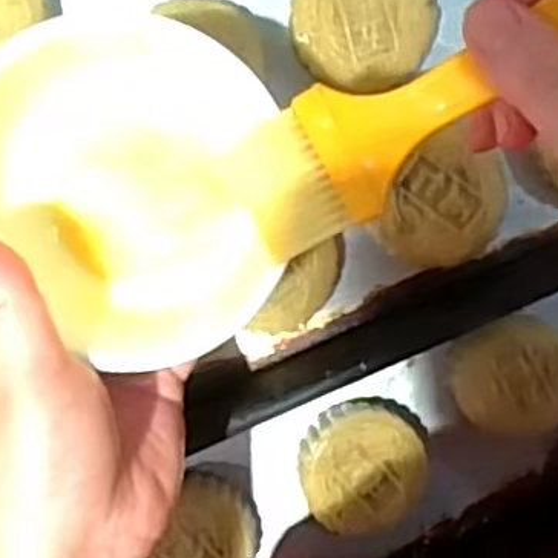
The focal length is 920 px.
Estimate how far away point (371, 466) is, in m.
0.45
